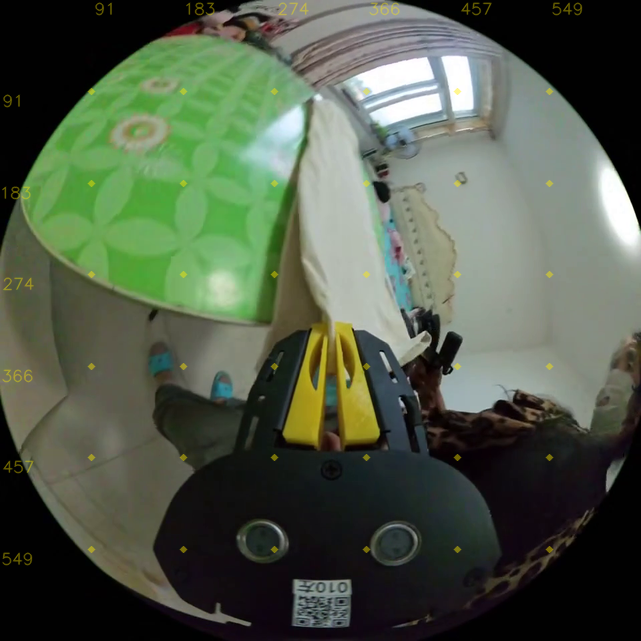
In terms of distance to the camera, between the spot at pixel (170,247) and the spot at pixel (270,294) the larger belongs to the spot at pixel (270,294).
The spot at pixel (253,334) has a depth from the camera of 51.4 in.
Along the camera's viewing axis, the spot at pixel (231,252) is 7.0 in out.
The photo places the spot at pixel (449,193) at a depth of 93.7 in.
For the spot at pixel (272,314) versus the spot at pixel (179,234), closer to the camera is the spot at pixel (179,234).
